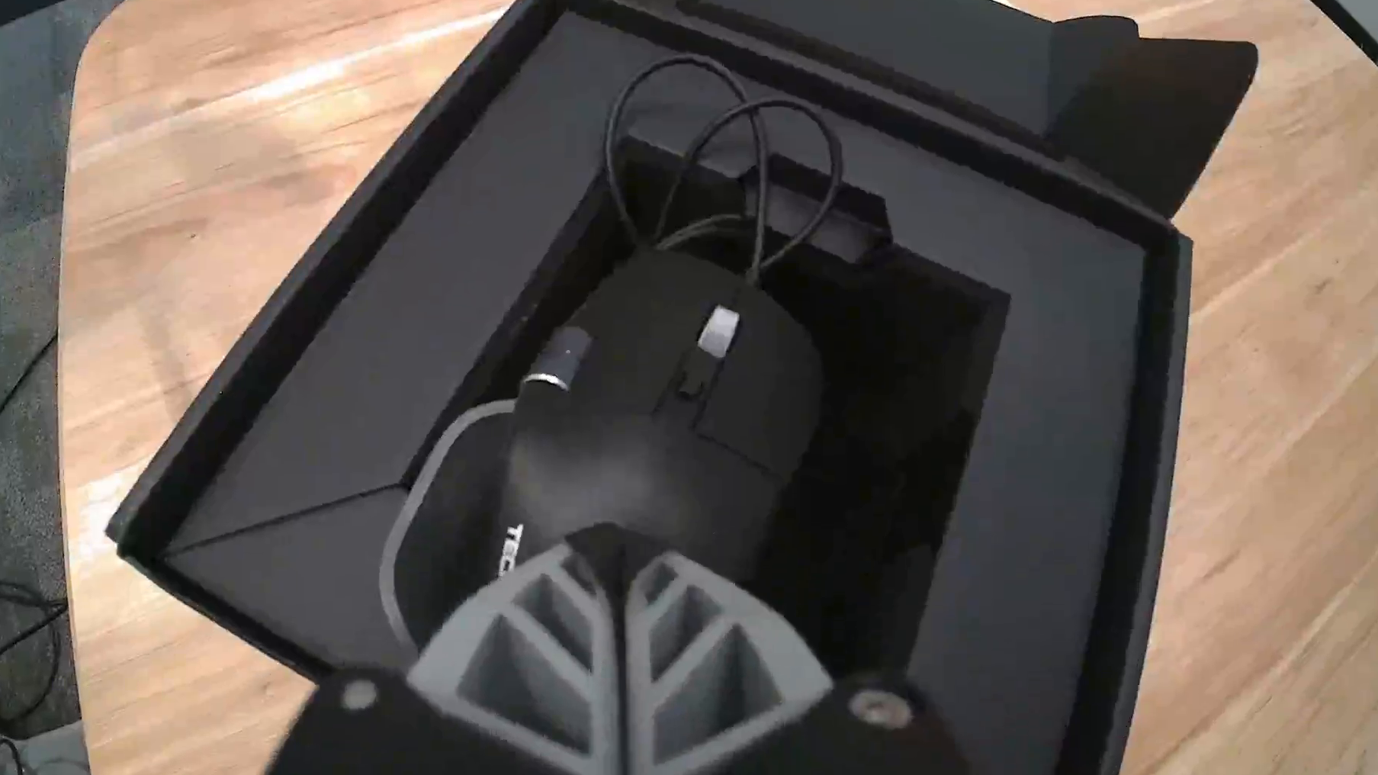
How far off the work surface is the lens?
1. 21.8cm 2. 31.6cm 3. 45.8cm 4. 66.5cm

2.

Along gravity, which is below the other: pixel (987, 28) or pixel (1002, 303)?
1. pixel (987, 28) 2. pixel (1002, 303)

1.

